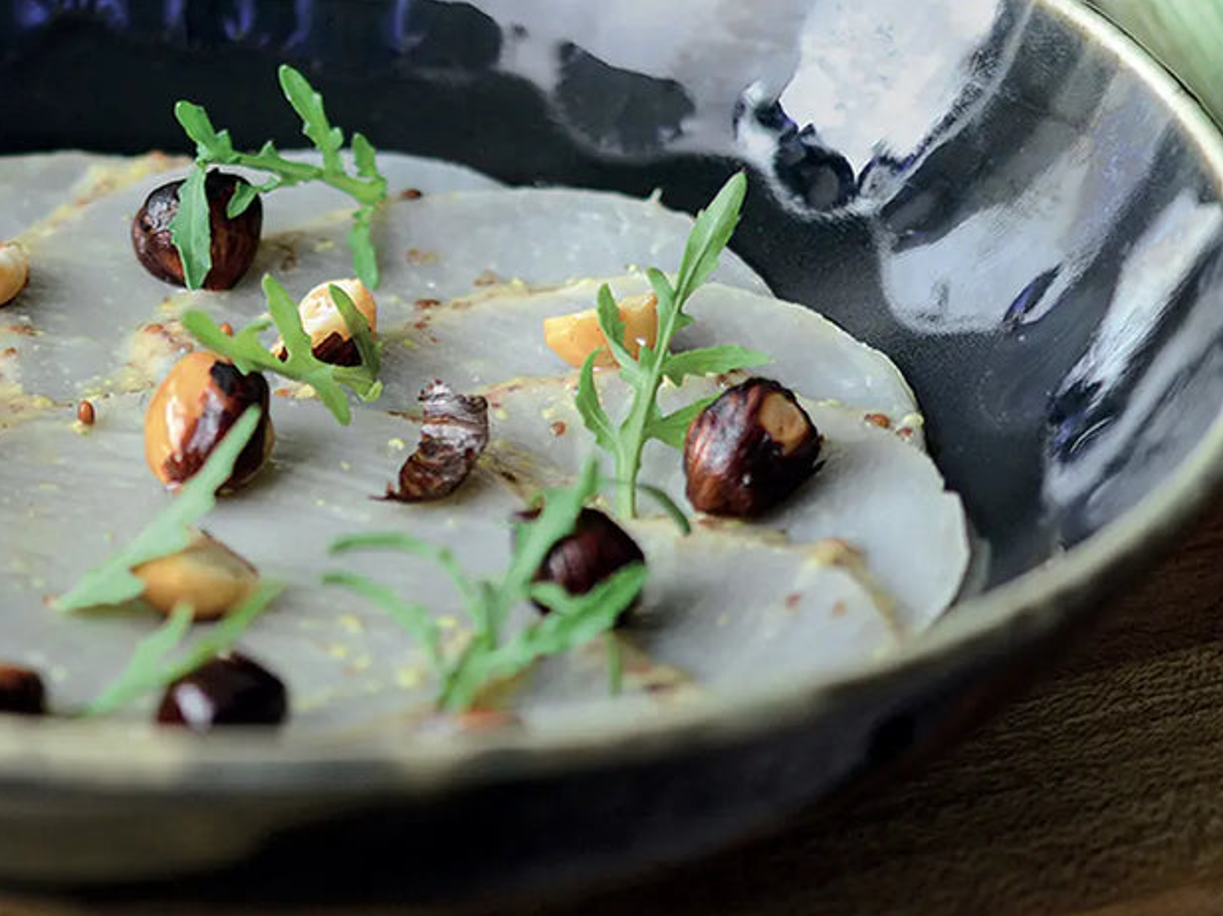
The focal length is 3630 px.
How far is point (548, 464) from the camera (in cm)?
38.2
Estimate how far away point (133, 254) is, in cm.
41.7
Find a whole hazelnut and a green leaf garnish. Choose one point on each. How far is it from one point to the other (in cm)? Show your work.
Whole hazelnut: at (750, 451), depth ~ 37.1 cm
Green leaf garnish: at (661, 359), depth ~ 38.0 cm
Offset in the image plane ~ 1.3 cm
Depth offset = 38.0 - 37.1 = 0.9 cm
Total distance = sqrt(offset in the image plane**2 + depth offset**2) = sqrt(1.3**2 + 0.9**2) = 1.6 cm
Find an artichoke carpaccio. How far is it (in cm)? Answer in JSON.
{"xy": [294, 512], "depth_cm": 37.2}
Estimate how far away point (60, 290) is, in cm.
41.0
